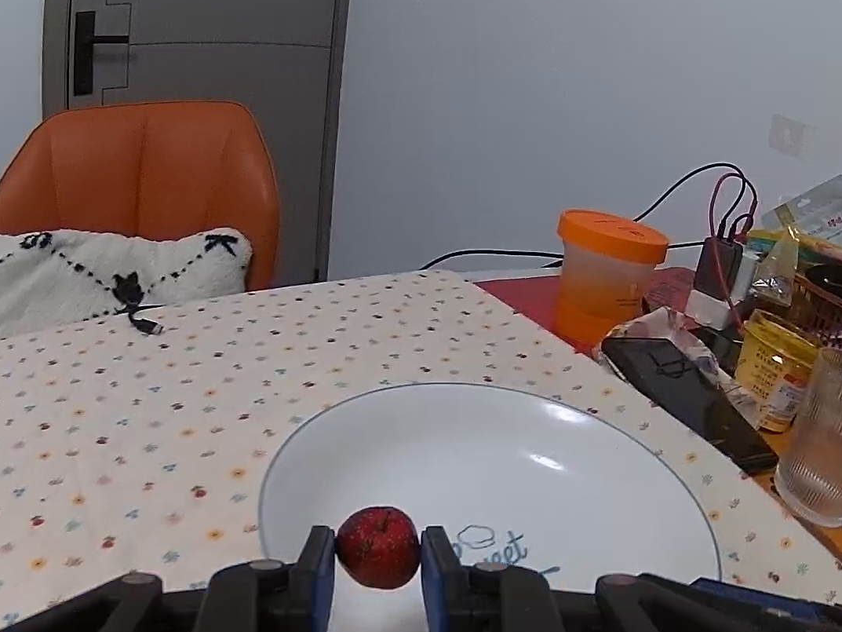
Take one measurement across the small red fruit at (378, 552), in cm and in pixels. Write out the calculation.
Physical span ≈ 2.2 cm
Endpoints: (378, 505), (378, 589)
Span in pixels = 589 − 505 = 84 px
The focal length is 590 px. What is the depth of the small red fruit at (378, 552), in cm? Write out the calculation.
Distance from the camera = focal length × physical span / span in pixels = 590 × 2.2 / 84 = 15.5 cm
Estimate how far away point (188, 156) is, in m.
0.816
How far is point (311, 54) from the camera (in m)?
1.533
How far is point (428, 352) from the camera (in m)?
0.451
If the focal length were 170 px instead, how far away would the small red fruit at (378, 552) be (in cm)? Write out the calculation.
Distance from the camera = focal length × physical span / span in pixels = 170 × 2.2 / 84 = 4.5 cm
